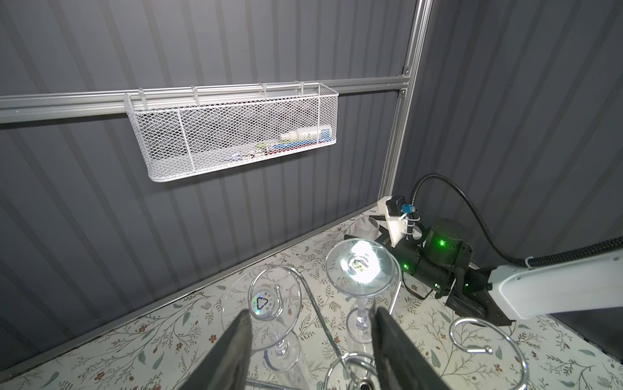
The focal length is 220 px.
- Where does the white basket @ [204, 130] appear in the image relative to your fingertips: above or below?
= above
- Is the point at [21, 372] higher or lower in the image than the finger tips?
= lower
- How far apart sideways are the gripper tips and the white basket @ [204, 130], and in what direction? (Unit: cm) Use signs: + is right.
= -17.8
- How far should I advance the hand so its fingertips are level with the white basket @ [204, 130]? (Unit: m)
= 0.319
